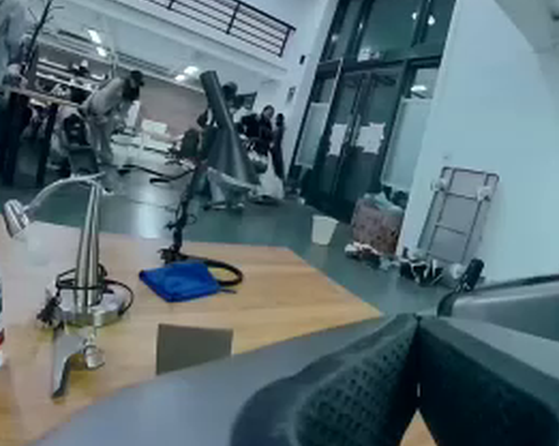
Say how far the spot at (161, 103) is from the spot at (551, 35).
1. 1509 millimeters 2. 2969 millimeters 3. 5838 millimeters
3
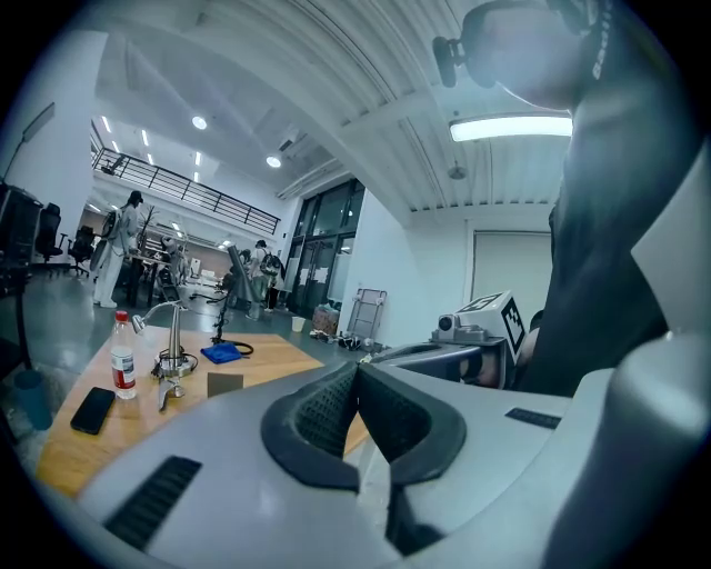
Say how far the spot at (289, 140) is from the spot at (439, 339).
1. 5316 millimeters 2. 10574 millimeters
1
